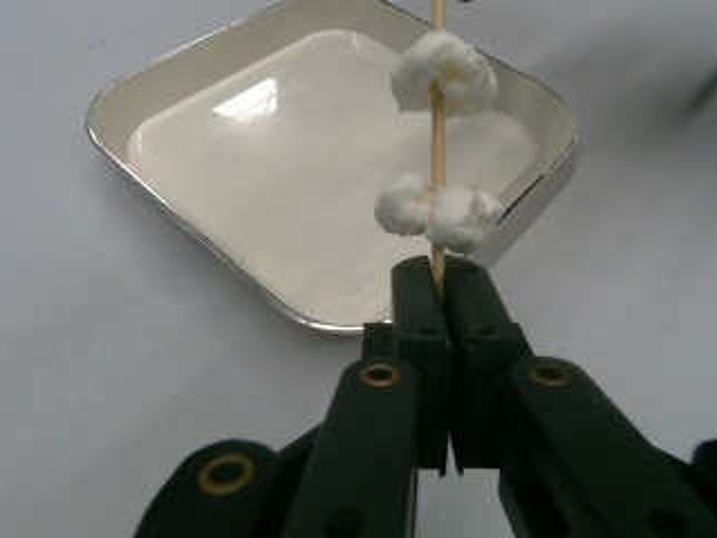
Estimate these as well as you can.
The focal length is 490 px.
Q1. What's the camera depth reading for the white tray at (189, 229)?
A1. ~15.5 cm

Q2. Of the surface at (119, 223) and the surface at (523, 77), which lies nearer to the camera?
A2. the surface at (119, 223)

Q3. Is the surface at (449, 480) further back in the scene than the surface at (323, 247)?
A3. no

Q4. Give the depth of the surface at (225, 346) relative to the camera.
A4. ~15.3 cm

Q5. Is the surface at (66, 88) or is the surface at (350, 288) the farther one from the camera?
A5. the surface at (66, 88)

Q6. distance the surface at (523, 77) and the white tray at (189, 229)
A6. ~15.2 cm

